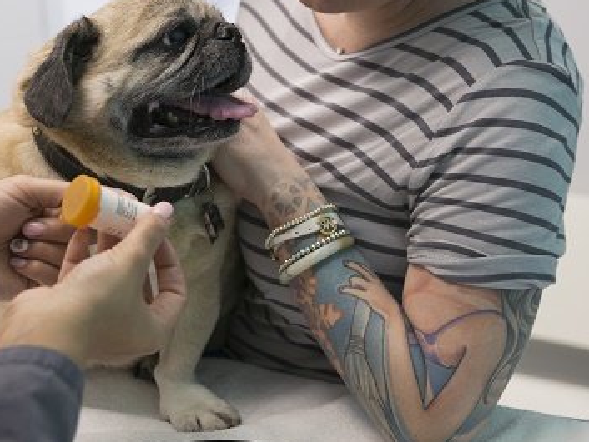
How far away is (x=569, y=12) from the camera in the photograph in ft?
7.92

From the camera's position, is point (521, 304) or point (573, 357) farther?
point (573, 357)

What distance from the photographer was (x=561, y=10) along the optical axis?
2.43 meters

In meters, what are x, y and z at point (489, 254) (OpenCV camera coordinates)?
(0.19, 0.03, 1.09)

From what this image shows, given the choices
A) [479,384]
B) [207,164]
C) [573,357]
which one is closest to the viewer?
[479,384]

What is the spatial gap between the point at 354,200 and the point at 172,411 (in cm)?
31

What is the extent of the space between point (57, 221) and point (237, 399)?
342mm

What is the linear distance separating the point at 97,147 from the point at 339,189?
0.34 metres

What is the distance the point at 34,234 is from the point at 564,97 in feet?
1.83

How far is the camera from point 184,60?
53.3 inches

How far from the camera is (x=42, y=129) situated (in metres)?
1.32

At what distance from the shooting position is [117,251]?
775 mm

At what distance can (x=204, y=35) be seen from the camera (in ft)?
4.45

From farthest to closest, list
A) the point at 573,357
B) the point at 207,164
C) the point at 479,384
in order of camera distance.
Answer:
the point at 573,357 > the point at 207,164 > the point at 479,384

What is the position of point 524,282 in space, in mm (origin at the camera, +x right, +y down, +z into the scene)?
(230, 62, 1096)

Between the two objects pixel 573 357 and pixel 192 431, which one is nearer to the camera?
pixel 192 431

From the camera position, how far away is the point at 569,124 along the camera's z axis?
113cm

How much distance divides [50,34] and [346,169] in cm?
184

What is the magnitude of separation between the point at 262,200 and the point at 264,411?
0.79 ft

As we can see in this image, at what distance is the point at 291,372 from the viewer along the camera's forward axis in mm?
1339

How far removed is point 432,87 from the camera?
45.8 inches

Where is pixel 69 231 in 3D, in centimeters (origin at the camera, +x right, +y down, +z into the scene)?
(-22, 1, 106)

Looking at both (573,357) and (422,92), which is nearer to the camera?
(422,92)
